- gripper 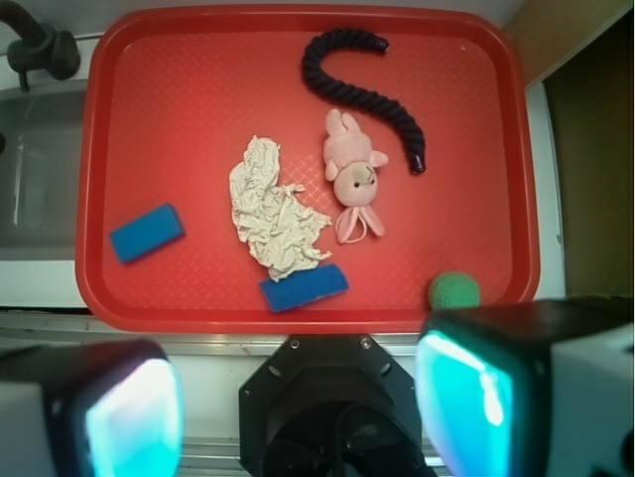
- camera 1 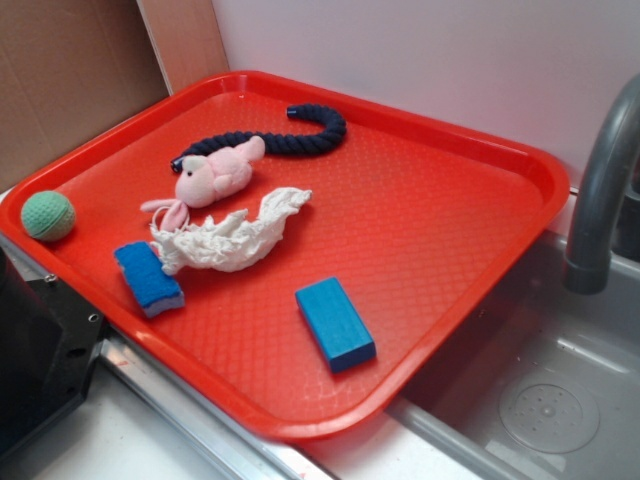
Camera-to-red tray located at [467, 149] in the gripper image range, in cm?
31.1 centimetres
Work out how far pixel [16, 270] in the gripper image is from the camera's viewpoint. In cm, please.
30.4 centimetres
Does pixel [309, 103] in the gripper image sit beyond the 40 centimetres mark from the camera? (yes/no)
no
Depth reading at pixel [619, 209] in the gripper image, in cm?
25.3 centimetres
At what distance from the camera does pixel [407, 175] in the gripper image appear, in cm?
30.6 centimetres
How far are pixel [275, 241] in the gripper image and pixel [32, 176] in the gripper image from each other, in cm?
26.2 centimetres
